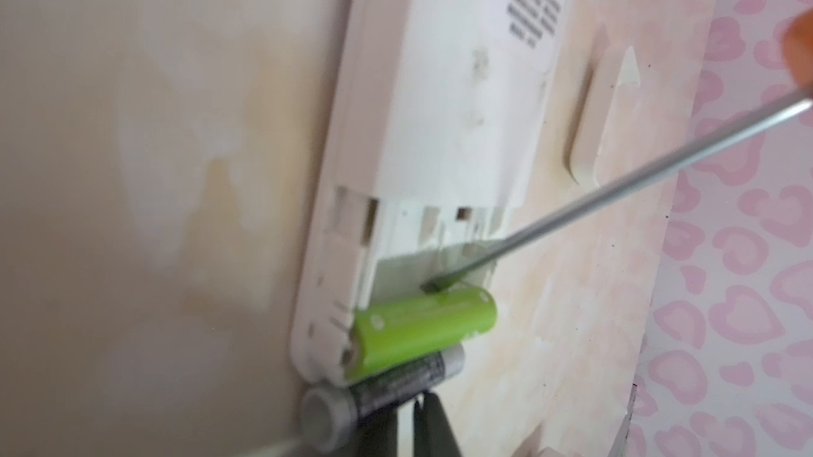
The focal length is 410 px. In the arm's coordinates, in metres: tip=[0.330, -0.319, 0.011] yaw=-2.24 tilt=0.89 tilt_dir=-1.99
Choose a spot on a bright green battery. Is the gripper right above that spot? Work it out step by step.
Bright green battery: at (421, 329)
Spot straight below the gripper: (382, 407)
Offset right in the image ≈ -0.006 m, after correcting for the viewing angle (in raw pixels, the point is right of the landing spot)
Offset up in the image ≈ 0.028 m
Image right, in the arm's axes = (cos(yaw), sin(yaw)) = (cos(-2.24), sin(-2.24)) = (-0.620, -0.784)
Image up, in the arm's axes = (-sin(yaw), cos(yaw)) = (0.784, -0.620)
Move = offset right × image right + offset up × image up = -0.006 × (-0.620, -0.784) + 0.028 × (0.784, -0.620) = (0.026, -0.013) m
Goal = tip + move = (0.330, -0.319) + (0.026, -0.013) = (0.356, -0.332) m
Length of the move = √(0.026² + (-0.013)²) = 0.029 m
Lined up (within 0.02 m)? 0.029 ≥ 0.02, so no
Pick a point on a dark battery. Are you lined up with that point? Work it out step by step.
Dark battery: at (383, 391)
Spot straight below the gripper: (382, 407)
Offset right in the image ≈ -0.011 m
Offset up in the image ≈ 0.018 m
Image right, in the arm's axes = (cos(yaw), sin(yaw)) = (cos(-2.24), sin(-2.24)) = (-0.620, -0.784)
Image up, in the arm's axes = (-sin(yaw), cos(yaw)) = (0.784, -0.620)
Move = offset right × image right + offset up × image up = -0.011 × (-0.620, -0.784) + 0.018 × (0.784, -0.620) = (0.021, -0.003) m
Goal = tip + move = (0.330, -0.319) + (0.021, -0.003) = (0.351, -0.322) m
Length of the move = √(0.021² + (-0.003)²) = 0.021 m
Lined up (within 0.02 m)? 0.021 ≥ 0.02, so no
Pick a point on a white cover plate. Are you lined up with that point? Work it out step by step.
White cover plate: at (599, 114)
Spot straight below the gripper: (382, 407)
Offset right in the image ≈ 0.115 m
Offset up in the image ≈ 0.054 m
Image right, in the arm's axes = (cos(yaw), sin(yaw)) = (cos(-2.24), sin(-2.24)) = (-0.620, -0.784)
Image up, in the arm's axes = (-sin(yaw), cos(yaw)) = (0.784, -0.620)
Move = offset right × image right + offset up × image up = 0.115 × (-0.620, -0.784) + 0.054 × (0.784, -0.620) = (-0.029, -0.124) m
Goal = tip + move = (0.330, -0.319) + (-0.029, -0.124) = (0.301, -0.443) m
Length of the move = √((-0.029)² + (-0.124)²) = 0.127 m
Lined up (within 0.02 m)? 0.127 ≥ 0.02, so no
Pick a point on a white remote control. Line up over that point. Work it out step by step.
White remote control: at (440, 68)
Spot straight below the gripper: (382, 407)
Offset right in the image ≈ -0.005 m, after correcting for the viewing angle (in raw pixels, the point is right of the landing spot)
Offset up in the image ≈ 0.072 m
Image right, in the arm's axes = (cos(yaw), sin(yaw)) = (cos(-2.24), sin(-2.24)) = (-0.620, -0.784)
Image up, in the arm's axes = (-sin(yaw), cos(yaw)) = (0.784, -0.620)
Move = offset right × image right + offset up × image up = -0.005 × (-0.620, -0.784) + 0.072 × (0.784, -0.620) = (0.060, -0.041) m
Goal = tip + move = (0.330, -0.319) + (0.060, -0.041) = (0.390, -0.360) m
Length of the move = √(0.060² + (-0.041)²) = 0.073 m
Lined up before the move (within 0.02 m)? 0.073 ≥ 0.02, so no
